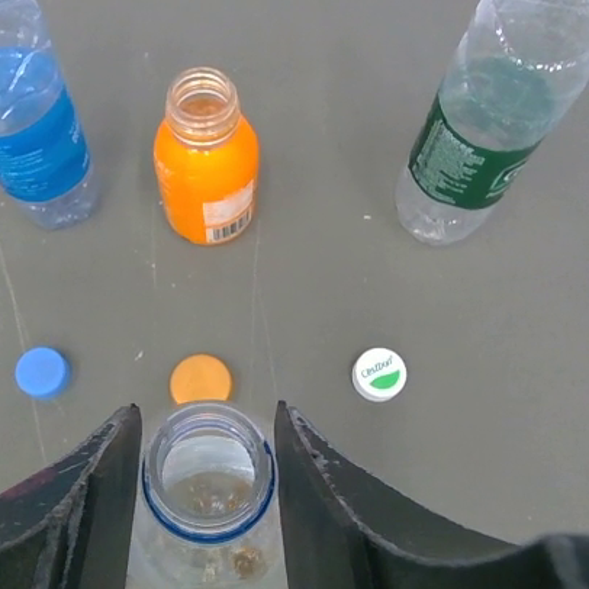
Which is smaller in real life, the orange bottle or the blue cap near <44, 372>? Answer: the blue cap
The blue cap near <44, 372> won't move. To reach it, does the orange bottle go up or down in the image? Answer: down
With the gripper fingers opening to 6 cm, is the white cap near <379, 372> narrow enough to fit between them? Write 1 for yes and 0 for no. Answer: 1
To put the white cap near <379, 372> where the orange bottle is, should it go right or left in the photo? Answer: left
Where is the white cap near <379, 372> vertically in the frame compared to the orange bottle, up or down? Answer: down
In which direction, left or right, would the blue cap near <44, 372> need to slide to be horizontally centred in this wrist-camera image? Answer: right
